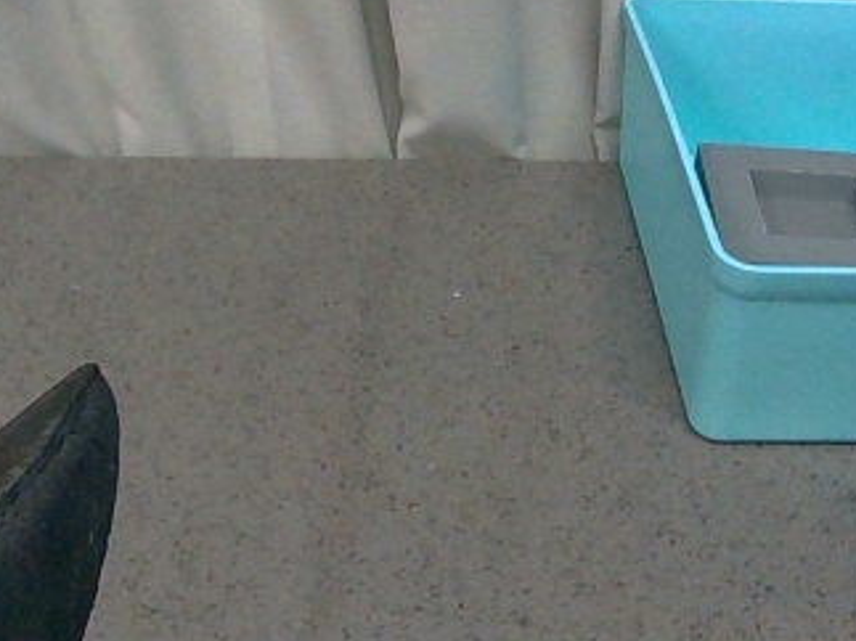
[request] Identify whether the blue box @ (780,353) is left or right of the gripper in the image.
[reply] right
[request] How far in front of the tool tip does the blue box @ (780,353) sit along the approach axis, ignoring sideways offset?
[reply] approximately 0.243 m
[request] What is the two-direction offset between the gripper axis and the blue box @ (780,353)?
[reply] 0.119 m right; 0.190 m down
